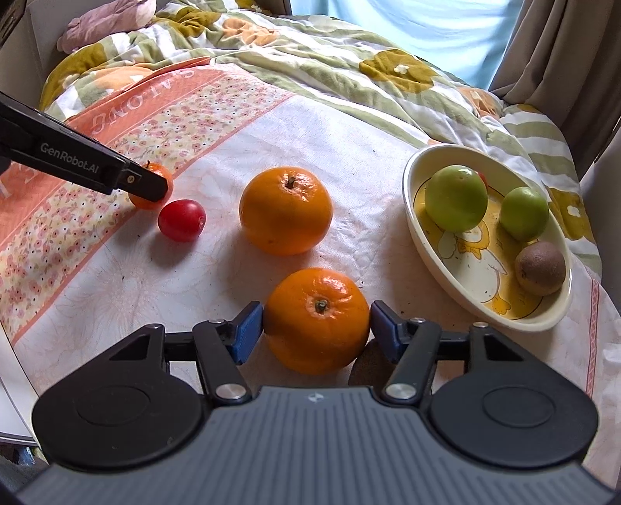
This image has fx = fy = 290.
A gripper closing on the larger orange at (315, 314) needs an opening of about two inches.
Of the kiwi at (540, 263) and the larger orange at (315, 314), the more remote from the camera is the kiwi.
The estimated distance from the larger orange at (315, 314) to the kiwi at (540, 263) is eight inches.
